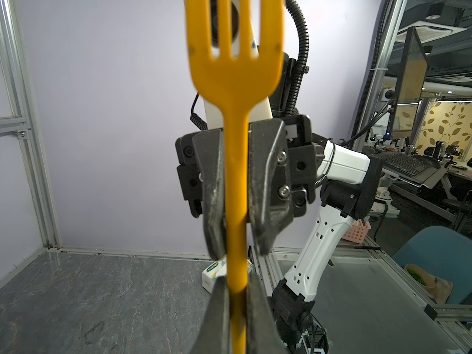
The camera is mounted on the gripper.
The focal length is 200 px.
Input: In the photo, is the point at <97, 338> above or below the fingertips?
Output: Below.
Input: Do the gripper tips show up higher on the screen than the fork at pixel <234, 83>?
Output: No.
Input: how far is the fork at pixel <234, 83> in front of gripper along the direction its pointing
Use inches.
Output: 0.5 inches.
